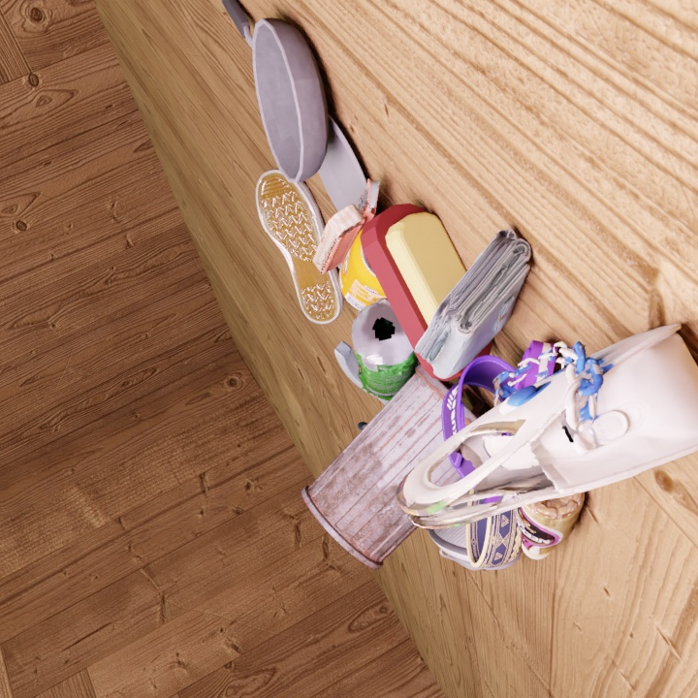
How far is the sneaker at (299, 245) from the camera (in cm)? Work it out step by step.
Edge pixels: (267, 171), (337, 317)
Actual size parallel to the image plane ~ 23.8 cm
Size in the image = sqrt((337 - 267)**2 + (317 - 171)**2) = 162 px
Focal length ~ 890 px
Distance from the camera = focal length * actual size / size in the image = 890 * 23.8 / 162 = 130.8 cm
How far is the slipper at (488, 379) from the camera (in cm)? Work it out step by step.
Edge pixels: (553, 344), (452, 465)
Actual size parallel to the image plane ~ 14.4 cm
Size in the image = sqrt((553 - 452)**2 + (465 - 344)**2) = 158 px
Distance from the camera = focal length * actual size / size in the image = 890 * 14.4 / 158 = 81.1 cm
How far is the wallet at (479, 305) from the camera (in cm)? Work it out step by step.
Edge pixels: (527, 241), (427, 366)
Actual size parallel to the image plane ~ 13.2 cm
Size in the image = sqrt((527 - 427)**2 + (366 - 241)**2) = 160 px
Distance from the camera = focal length * actual size / size in the image = 890 * 13.2 / 160 = 73.4 cm
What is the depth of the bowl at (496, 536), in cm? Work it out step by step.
Edge pixels: (494, 514), (494, 569)
Actual size parallel to the image plane ~ 6.2 cm
Size in the image = 569 - 514 = 55 px
Distance from the camera = focal length * actual size / size in the image = 890 * 6.2 / 55 = 100.3 cm
